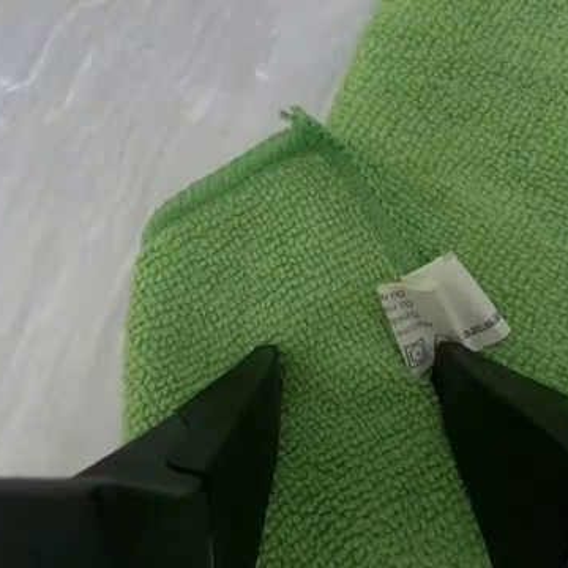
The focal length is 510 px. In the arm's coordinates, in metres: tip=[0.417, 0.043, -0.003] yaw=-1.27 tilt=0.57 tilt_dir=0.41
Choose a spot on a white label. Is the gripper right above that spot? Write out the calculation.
White label: pixel (442, 316)
Going straight down, the gripper lands at: (357, 377)
Offset right in the image ~ 0.018 m
Offset up in the image ~ 0.012 m
Image right, in the arm's axes = (cos(yaw), sin(yaw)) = (cos(-1.27), sin(-1.27)) = (0.296, -0.955)
Image up, in the arm's axes = (-sin(yaw), cos(yaw)) = (0.955, 0.296)
Move = offset right * image right + offset up * image up = 0.018 * (0.296, -0.955) + 0.012 * (0.955, 0.296) = (0.017, -0.014) m
New position = tip + move = (0.417, 0.043) + (0.017, -0.014) = (0.434, 0.029) m
Length of the move = sqrt(0.017**2 + (-0.014)**2) = 0.022 m
Lined up (within 0.02 m)? 0.022 >= 0.02, so no
